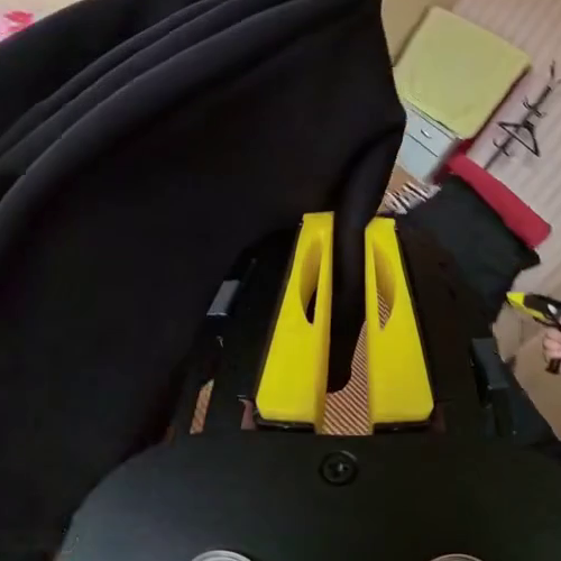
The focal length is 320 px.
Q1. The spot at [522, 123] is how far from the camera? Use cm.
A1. 181.9 cm

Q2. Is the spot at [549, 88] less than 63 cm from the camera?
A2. No

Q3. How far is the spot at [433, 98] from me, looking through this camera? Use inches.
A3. 79.9 in

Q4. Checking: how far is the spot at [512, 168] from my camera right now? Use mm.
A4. 2074 mm

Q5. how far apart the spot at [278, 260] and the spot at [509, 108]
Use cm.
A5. 289.9 cm

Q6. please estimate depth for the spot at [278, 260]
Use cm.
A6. 10.3 cm

